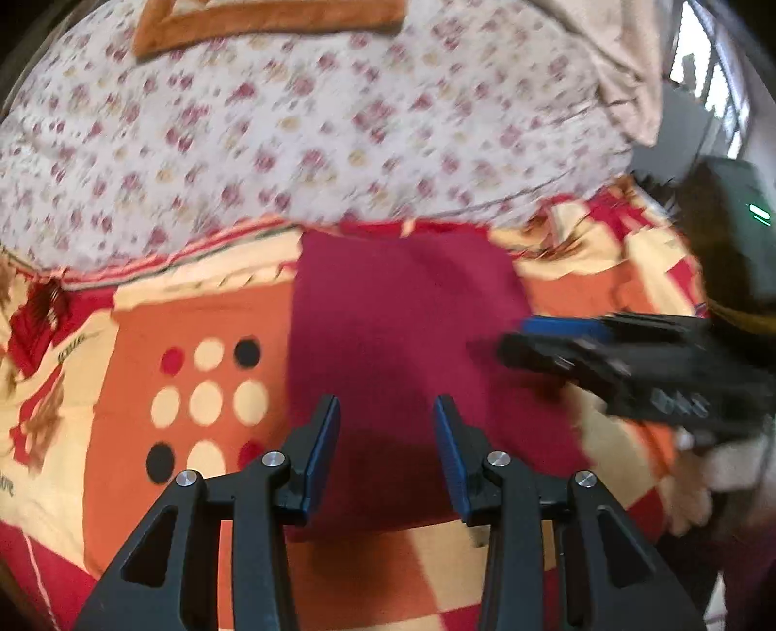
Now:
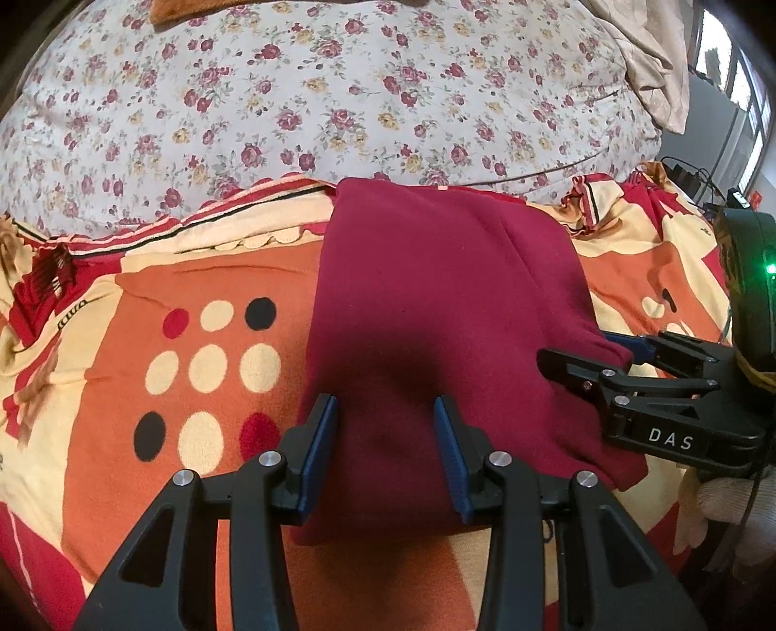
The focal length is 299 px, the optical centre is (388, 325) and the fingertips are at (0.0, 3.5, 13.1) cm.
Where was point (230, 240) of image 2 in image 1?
[214, 278]
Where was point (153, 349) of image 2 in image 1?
[155, 385]
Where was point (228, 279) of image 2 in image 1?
[215, 319]
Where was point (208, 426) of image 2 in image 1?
[211, 453]
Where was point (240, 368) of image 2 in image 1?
[234, 403]
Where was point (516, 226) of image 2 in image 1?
[476, 259]
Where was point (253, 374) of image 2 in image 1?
[245, 408]
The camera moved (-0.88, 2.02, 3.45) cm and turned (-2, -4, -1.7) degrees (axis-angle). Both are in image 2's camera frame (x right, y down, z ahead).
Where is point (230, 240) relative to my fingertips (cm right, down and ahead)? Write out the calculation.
Same point in image 1: (214, 278)
Lens distortion: too large to triangulate
Depth ~ 28.1 cm
Right of the camera ~ -17.0 cm
Down from the camera ~ -9.2 cm
From the fingertips = (right, down, depth) - fingertips = (-17.0, -9.2, 28.1) - (0.0, 3.5, 13.1) = (-17.0, -12.7, 15.0) cm
Between the fingers? no
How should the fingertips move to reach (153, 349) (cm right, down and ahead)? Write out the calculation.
Same point in image 1: (155, 385)
Lens distortion: too large to triangulate
Depth ~ 17.2 cm
Right of the camera ~ -17.5 cm
Down from the camera ~ 1.7 cm
From the fingertips = (right, down, depth) - fingertips = (-17.5, 1.7, 17.2) - (0.0, 3.5, 13.1) = (-17.5, -1.8, 4.1) cm
Between the fingers? no
